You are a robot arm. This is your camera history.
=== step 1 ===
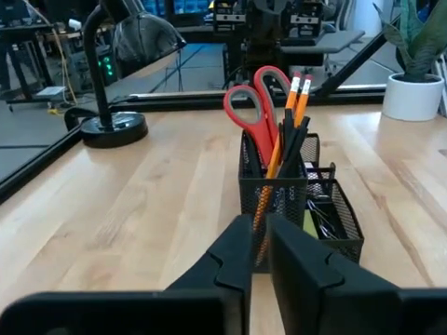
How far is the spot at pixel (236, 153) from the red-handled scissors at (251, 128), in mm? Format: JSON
{"value_mm": 220}
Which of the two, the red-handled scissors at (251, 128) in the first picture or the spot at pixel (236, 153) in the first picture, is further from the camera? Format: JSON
{"value": "spot at pixel (236, 153) in the first picture"}
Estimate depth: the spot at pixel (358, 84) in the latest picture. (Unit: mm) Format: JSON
{"value_mm": 773}
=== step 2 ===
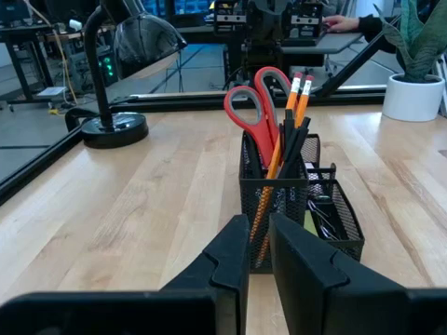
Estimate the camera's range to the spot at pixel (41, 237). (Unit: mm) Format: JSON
{"value_mm": 347}
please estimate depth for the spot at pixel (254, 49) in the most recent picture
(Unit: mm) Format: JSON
{"value_mm": 645}
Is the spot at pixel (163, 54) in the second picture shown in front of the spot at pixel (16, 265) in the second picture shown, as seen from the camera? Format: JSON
{"value": false}
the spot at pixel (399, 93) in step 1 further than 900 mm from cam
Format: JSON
{"value": false}
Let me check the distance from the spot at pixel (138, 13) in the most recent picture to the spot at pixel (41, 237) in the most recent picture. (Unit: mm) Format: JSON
{"value_mm": 354}
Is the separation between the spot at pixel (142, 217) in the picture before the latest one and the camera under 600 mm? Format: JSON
{"value": true}
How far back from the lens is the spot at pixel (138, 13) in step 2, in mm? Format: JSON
{"value_mm": 472}
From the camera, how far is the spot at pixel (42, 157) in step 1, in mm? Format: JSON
{"value_mm": 510}
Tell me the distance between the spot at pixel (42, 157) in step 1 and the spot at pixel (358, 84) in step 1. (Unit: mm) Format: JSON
{"value_mm": 734}
